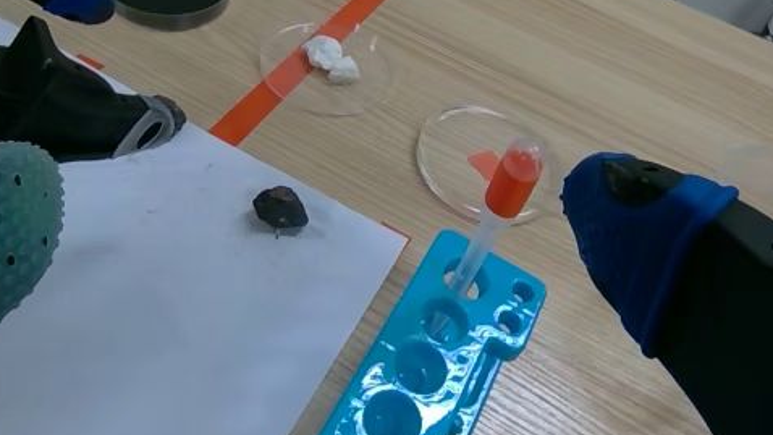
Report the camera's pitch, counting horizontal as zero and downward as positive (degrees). 53
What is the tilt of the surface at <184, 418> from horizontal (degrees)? 1
